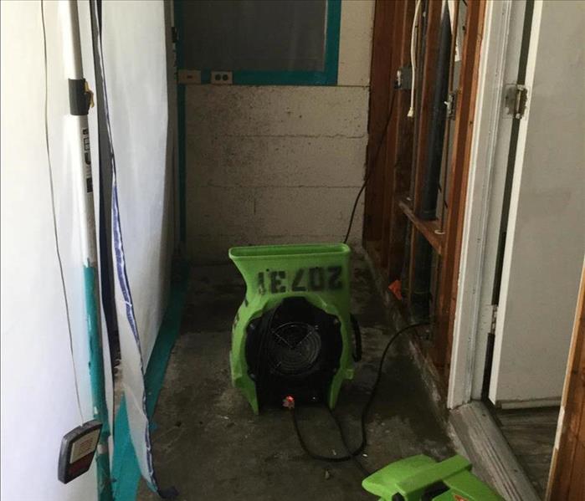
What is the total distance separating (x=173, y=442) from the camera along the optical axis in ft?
7.10

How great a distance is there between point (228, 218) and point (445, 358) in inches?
70.5

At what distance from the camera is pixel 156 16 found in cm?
259

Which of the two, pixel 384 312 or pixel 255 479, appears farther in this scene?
pixel 384 312

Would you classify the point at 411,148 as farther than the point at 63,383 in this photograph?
Yes

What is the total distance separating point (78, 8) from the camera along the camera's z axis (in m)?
1.35

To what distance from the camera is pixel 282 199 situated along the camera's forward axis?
3.74m

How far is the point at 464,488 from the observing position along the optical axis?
1.45 meters

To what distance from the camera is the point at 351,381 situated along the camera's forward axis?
8.44 ft

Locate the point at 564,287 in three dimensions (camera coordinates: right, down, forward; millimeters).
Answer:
(867, 117, 2025)

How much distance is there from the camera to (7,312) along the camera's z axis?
1.04 m

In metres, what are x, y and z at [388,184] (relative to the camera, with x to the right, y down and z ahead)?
(0.50, -0.34, 3.31)

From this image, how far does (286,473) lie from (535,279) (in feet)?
3.29

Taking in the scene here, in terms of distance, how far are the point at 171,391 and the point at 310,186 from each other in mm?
1660

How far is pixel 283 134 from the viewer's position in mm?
3621

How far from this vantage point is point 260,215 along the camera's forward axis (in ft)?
12.3

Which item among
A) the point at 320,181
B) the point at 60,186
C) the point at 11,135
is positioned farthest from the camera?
the point at 320,181

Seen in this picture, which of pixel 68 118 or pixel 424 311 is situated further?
pixel 424 311

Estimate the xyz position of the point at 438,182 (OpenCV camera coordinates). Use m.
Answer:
(0.60, -0.28, 2.60)

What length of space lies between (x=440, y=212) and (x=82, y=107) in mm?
1755

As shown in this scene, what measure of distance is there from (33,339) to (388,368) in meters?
1.77

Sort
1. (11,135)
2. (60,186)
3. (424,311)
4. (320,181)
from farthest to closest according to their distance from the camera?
(320,181), (424,311), (60,186), (11,135)

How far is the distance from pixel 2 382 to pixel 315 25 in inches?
114
